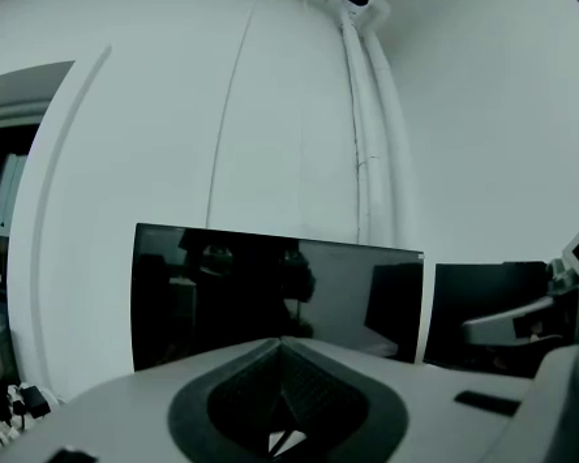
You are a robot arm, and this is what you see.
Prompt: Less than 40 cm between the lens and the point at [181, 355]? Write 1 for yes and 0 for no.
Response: 1

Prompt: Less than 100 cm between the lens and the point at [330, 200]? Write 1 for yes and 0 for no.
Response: 1

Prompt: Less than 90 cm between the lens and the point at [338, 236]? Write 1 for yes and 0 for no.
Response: 1

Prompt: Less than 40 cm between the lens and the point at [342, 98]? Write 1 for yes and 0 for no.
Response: 0

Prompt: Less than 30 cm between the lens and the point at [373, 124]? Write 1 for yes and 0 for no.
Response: 0

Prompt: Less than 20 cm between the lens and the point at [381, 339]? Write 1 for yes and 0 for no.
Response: 0

